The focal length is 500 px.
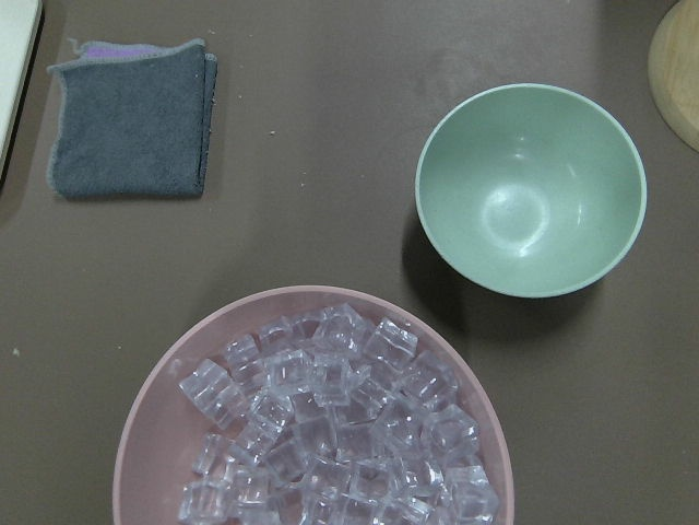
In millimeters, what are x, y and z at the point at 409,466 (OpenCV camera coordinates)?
(32, 114, 281)

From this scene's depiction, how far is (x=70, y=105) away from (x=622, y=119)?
0.428 metres

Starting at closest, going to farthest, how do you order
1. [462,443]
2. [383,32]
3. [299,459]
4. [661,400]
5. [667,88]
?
[462,443], [299,459], [661,400], [667,88], [383,32]

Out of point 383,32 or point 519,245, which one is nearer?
point 519,245

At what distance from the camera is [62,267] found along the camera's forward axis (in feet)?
1.286

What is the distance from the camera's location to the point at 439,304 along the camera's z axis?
13.92 inches

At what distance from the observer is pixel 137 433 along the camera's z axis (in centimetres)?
27.3

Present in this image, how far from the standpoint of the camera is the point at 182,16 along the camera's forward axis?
0.425 m

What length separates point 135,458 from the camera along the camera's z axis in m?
0.275

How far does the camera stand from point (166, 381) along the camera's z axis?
11.01 inches

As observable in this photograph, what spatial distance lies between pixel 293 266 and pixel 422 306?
0.098 meters

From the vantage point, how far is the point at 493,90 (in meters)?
0.319

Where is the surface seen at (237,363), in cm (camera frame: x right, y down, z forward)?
(-6.8, 6.1, 30.2)

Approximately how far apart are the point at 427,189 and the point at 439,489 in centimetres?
17.8

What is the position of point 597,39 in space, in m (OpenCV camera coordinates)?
(0.186, -0.166, 0.379)

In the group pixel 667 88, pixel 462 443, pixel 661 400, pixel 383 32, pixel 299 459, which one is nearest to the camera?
pixel 462 443

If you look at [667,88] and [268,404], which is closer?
[268,404]

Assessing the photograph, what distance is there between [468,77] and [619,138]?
126mm

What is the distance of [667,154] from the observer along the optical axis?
0.356 m

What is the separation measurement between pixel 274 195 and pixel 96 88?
17.6 cm

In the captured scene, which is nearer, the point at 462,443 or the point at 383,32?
the point at 462,443

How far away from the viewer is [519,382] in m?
0.337

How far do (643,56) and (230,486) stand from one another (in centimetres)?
41.2
